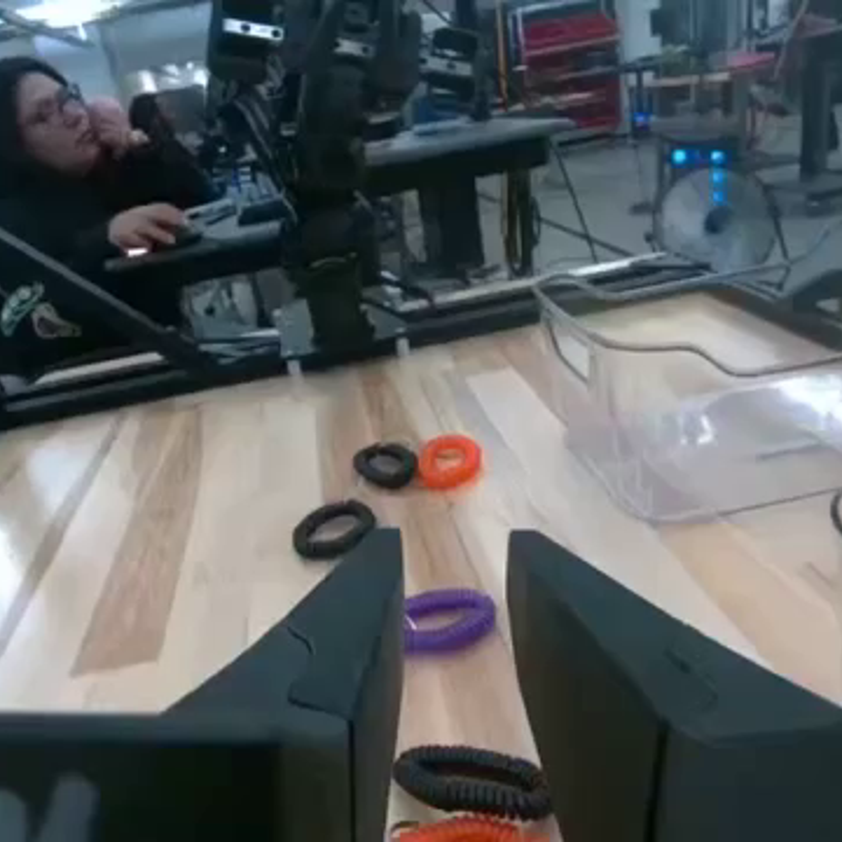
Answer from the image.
Would a 14 inches advance of the TCP along its approach vector fall short of the black keychain at (312, 548)? (yes/no)

No

Which way is the black keychain at (312, 548) from the gripper, left or right?

Left

After a 10 inches push forward along its pointing axis, is the end effector still shy of the orange keychain at (440, 475)? (yes/no)

Yes

